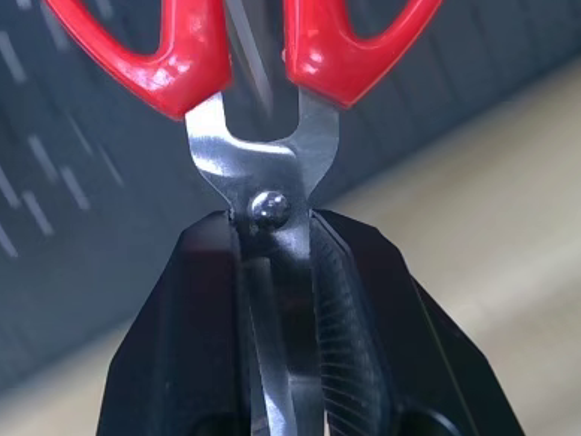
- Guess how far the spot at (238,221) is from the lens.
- 95 mm
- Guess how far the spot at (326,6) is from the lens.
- 82 mm
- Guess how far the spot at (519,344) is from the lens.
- 265 mm
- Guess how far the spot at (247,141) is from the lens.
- 93 mm
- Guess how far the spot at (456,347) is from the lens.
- 71 mm
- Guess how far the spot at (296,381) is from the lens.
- 98 mm
